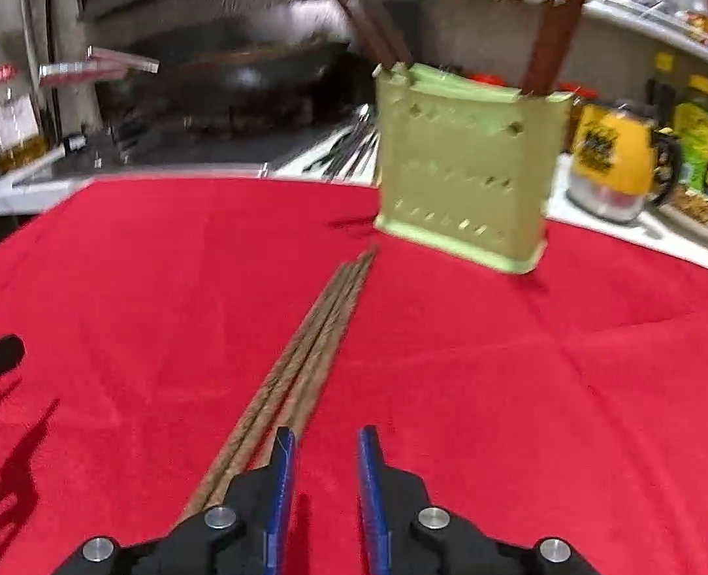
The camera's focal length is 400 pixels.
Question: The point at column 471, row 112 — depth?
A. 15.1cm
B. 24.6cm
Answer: B

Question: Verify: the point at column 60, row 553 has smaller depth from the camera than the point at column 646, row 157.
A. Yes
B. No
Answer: A

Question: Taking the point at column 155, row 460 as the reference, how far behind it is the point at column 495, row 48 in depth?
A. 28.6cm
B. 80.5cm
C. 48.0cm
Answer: C

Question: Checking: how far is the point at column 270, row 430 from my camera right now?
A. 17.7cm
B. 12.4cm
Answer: A

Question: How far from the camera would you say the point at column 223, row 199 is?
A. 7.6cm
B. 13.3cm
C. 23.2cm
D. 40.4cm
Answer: D

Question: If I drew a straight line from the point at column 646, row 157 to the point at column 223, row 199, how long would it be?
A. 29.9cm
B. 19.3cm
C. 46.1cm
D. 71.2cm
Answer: C

